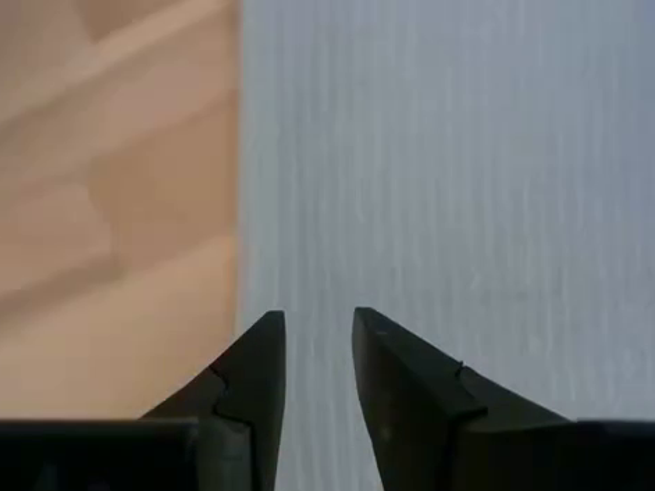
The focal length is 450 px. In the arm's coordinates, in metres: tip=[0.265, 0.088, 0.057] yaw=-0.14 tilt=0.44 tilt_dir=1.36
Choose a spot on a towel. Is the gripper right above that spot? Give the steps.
Towel: pixel (474, 167)
Going straight down, the gripper lands at: (288, 319)
Offset right in the image ≈ 0.077 m
Offset up in the image ≈ 0.062 m
Image right, in the arm's axes = (cos(yaw), sin(yaw)) = (cos(-0.14), sin(-0.14)) = (0.990, -0.140)
Image up, in the arm's axes = (-sin(yaw), cos(yaw)) = (0.140, 0.990)
Move = offset right * image right + offset up * image up = 0.077 * (0.990, -0.140) + 0.062 * (0.140, 0.990) = (0.085, 0.051) m
Target = tip + move = (0.265, 0.088) + (0.085, 0.051) = (0.350, 0.139) m
Distance to move = sqrt(0.085^2 + 0.051^2) = 0.099 m
Lined up (within 0.02 m)? 0.099 >= 0.02, so no
